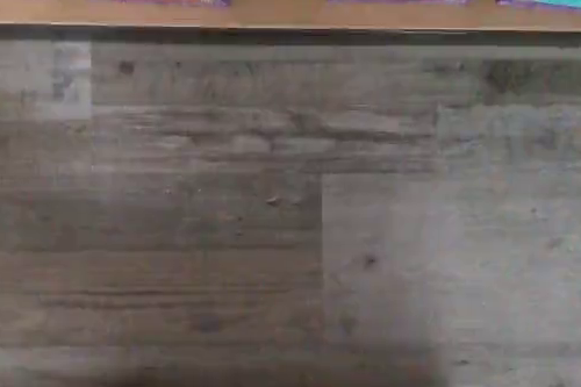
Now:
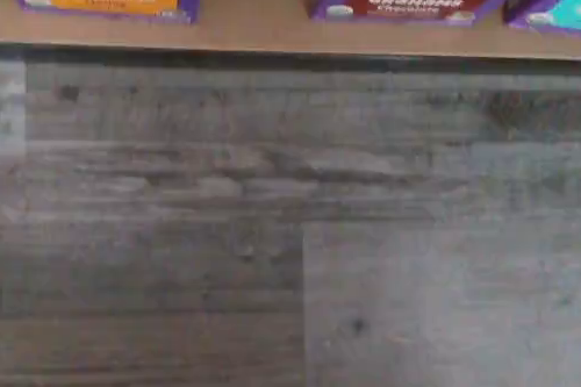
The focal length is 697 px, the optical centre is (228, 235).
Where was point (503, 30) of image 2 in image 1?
[495, 7]
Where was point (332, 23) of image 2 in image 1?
[345, 4]
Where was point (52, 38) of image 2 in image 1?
[113, 20]
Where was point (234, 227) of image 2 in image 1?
[263, 177]
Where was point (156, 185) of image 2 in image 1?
[197, 142]
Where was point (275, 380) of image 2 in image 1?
[297, 306]
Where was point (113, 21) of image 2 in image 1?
[162, 5]
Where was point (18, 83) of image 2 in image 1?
[85, 59]
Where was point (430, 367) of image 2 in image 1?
[430, 298]
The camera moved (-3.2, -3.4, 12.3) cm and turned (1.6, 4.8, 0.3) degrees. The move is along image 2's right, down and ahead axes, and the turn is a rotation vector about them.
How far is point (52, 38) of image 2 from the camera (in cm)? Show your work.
In image 1: (113, 20)
Lens distortion: small
With the camera's turn undone = (113, 20) rotated by (-1.6, -4.8, -0.3) degrees = (52, 38)
Parallax in x = 52 - 52 = 0 px, too small to triangulate
Depth: about 56.1 cm
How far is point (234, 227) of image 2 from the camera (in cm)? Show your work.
In image 1: (263, 177)
Lens distortion: small
With the camera's turn undone = (263, 177) rotated by (-1.6, -4.8, -0.3) degrees = (204, 197)
Parallax in x = 204 - 234 = -30 px
Pixels from centre = 204 - 228 = -24 px
Depth = (focal length * move right - pixels from centre * move ahead) / parallax = (697 * (-3.2) - (-24) * 12.3) / (-30) = (-2230.4 - (-295.2)) / (-30) = -1935.2 / (-30) = 64.5 cm
